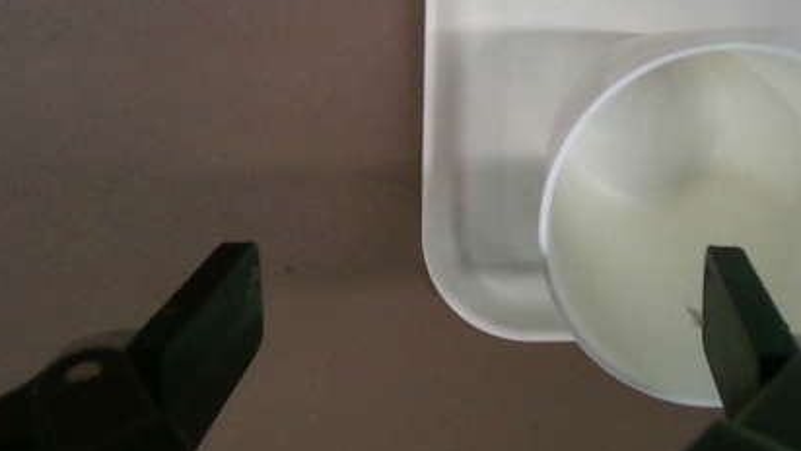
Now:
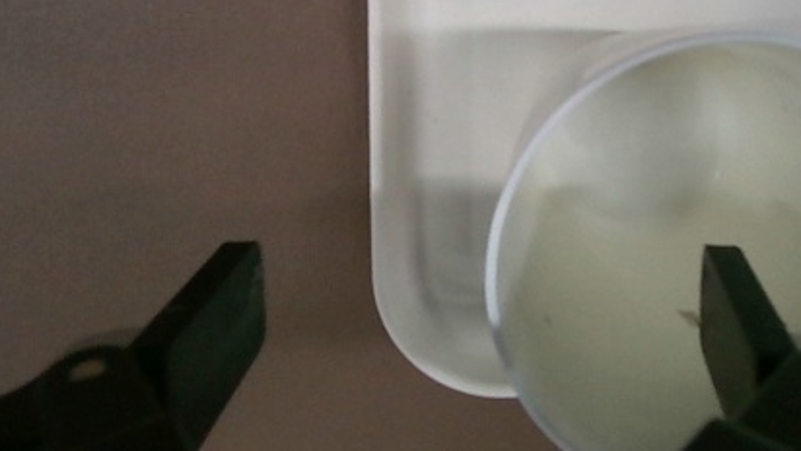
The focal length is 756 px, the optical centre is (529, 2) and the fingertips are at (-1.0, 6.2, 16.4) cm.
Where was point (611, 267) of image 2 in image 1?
[626, 231]
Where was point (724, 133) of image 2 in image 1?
[721, 121]
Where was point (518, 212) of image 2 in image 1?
[557, 192]
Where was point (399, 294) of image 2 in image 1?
[444, 253]
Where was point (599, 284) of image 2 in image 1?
[617, 244]
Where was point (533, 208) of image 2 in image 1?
[560, 181]
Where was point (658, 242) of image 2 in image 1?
[665, 214]
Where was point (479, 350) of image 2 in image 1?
[511, 302]
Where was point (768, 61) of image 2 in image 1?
[761, 63]
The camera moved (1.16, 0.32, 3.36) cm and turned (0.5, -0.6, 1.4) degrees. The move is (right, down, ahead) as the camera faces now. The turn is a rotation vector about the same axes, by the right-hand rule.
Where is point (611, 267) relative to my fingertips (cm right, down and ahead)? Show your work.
Match in image 1: (626, 231)
Lens distortion: small
Corrected for the turn = (626, 231) rotated by (-0.5, 0.6, -1.4) degrees = (640, 236)
Shift in y = 236 - 267 = -31 px
Pixels from centre = 236 - 2 = 234 px
Depth = (focal length · move down - pixels from centre · move ahead) / shift = (756 · 0.32 - 234 · 3.36) / (-31) = (241.92 - 786.24) / (-31) = -544.32 / (-31) = 17.6 cm
Right of the camera = (x - centre x) · depth / focal length = (611 - 529) · 17.6 / 756 = 1.9 cm
Down from the camera = (y - centre y) · depth / focal length = (267 - 2) · 17.6 / 756 = 6.2 cm
From the fingertips = (right, down, depth) - fingertips = (1.9, 6.2, 17.6) - (-1.0, 6.2, 16.4) = (2.9, 0.0, 1.2) cm
Between the fingers? maybe
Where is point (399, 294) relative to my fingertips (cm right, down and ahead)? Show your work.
Match in image 1: (444, 253)
Lens distortion: small
Corrected for the turn = (444, 253) rotated by (-0.5, 0.6, -1.4) degrees = (458, 262)
Shift in x = 458 - 399 = 59 px
Pixels from centre = 458 - 529 = -71 px
Depth = (focal length · move right - pixels from centre · move ahead) / shift = (756 · 1.16 - (-71) · 3.36) / 59 = (876.96 - (-238.56)) / 59 = 1115.52 / 59 = 18.9 cm
Right of the camera = (x - centre x) · depth / focal length = (399 - 529) · 18.9 / 756 = -3.2 cm
Down from the camera = (y - centre y) · depth / focal length = (294 - 2) · 18.9 / 756 = 7.3 cm
From the fingertips = (right, down, depth) - fingertips = (-3.2, 7.3, 18.9) - (-1.0, 6.2, 16.4) = (-2.2, 1.1, 2.5) cm
Between the fingers? no
